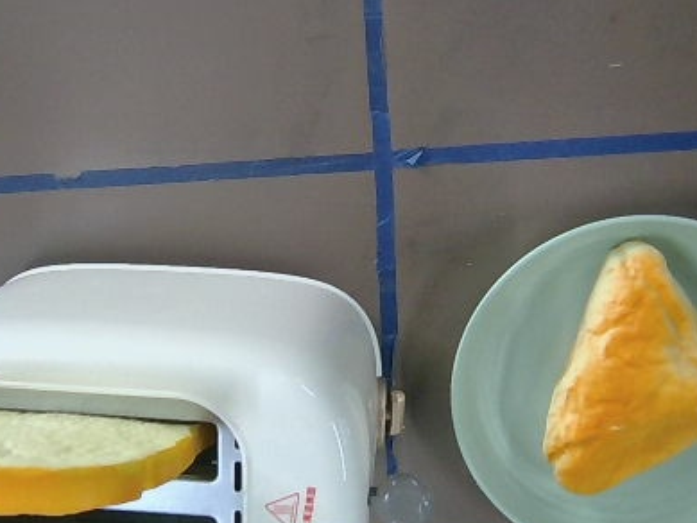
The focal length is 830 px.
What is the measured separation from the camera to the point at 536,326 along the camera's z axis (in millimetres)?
454

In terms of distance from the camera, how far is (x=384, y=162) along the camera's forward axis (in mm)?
458

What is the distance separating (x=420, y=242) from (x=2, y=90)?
10.17 inches

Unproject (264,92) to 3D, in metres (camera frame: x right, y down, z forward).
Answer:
(-0.047, -0.093, 0.457)

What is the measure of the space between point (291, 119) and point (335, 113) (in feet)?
0.082

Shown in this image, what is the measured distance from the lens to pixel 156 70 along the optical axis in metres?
0.461

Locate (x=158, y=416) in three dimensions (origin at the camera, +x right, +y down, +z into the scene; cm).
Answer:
(-7.7, 6.3, 33.2)

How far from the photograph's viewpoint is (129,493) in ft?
0.933

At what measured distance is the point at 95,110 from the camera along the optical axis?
1.545 ft

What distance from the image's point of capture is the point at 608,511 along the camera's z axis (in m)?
0.470

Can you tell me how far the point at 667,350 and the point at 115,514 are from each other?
0.278 metres

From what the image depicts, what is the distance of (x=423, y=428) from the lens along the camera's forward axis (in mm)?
493

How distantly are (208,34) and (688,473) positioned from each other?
35.7cm

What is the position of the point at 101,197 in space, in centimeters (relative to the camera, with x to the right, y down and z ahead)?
(-14.6, -3.8, 48.2)

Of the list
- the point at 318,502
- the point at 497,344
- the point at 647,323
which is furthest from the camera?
the point at 497,344

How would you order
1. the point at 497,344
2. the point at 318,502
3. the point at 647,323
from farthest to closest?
1. the point at 497,344
2. the point at 647,323
3. the point at 318,502

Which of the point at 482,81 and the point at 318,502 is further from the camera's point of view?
the point at 482,81

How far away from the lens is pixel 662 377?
1.369 ft

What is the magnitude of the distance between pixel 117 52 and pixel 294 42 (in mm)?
102

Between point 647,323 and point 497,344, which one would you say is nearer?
point 647,323

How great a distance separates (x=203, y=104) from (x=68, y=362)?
0.187 m

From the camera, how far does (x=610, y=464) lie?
43.9cm
